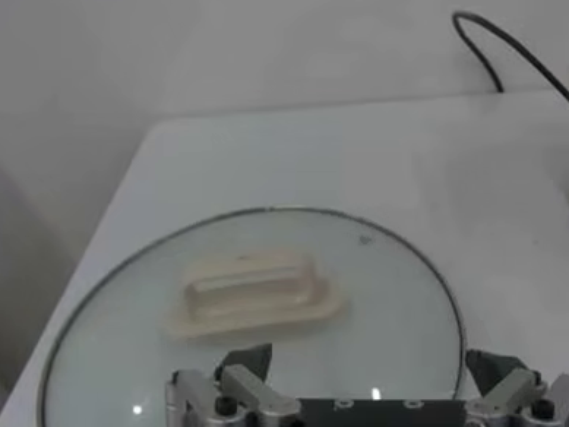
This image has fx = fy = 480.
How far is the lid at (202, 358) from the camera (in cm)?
32.5
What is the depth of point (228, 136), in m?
0.577
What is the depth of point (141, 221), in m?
0.453
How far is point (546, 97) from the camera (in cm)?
62.6
